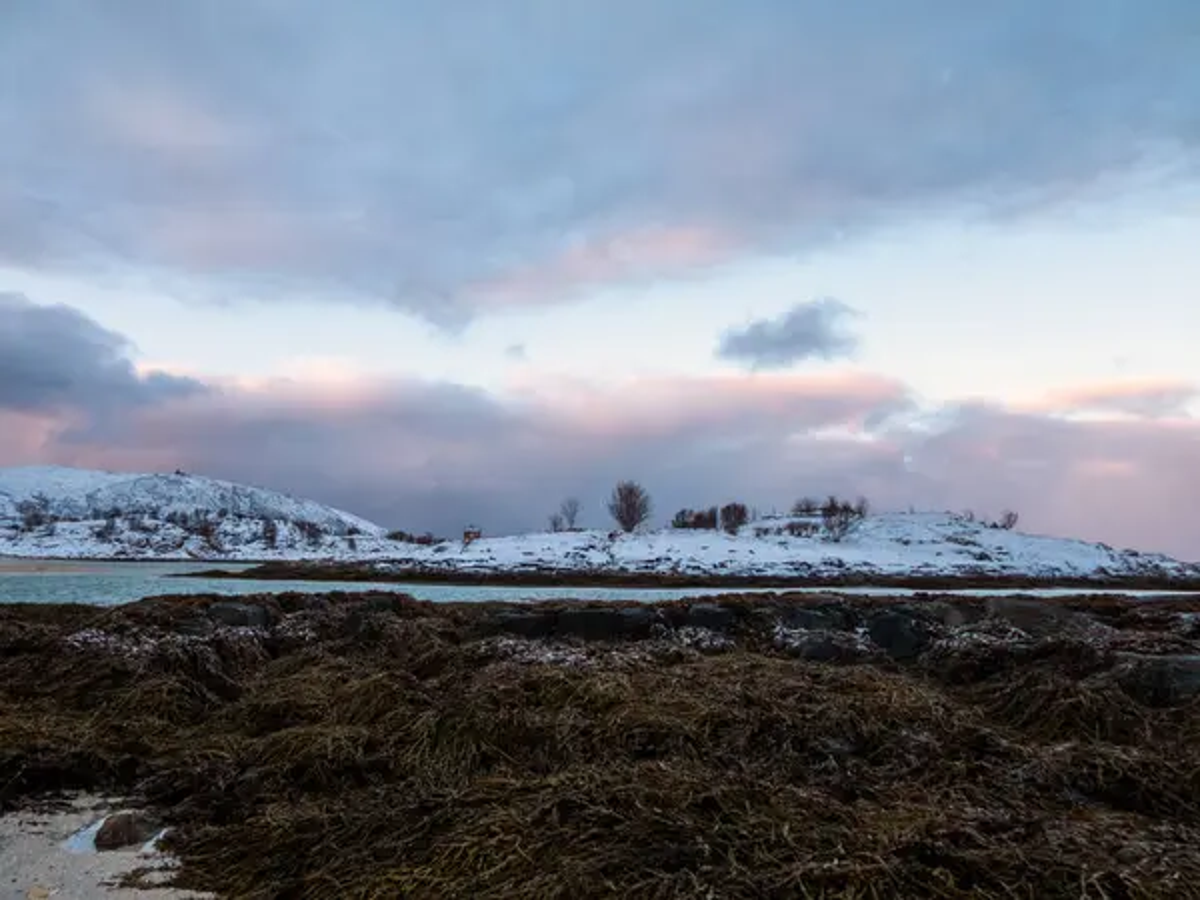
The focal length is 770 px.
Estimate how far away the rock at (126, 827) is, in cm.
398.4
